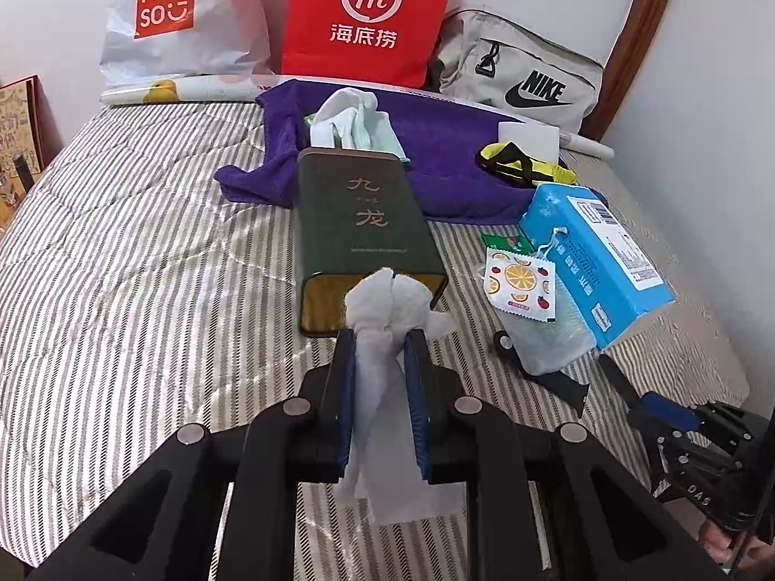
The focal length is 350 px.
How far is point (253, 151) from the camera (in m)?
0.328
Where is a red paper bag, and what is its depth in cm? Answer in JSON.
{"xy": [368, 1], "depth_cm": 39.1}
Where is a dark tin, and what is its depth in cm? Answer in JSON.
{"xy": [363, 221], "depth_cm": 19.5}
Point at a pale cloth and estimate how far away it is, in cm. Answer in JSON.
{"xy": [385, 311], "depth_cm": 13.0}
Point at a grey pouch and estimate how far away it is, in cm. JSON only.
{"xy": [526, 75], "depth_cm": 47.8}
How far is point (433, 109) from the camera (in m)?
0.443
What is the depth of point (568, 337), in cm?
23.8
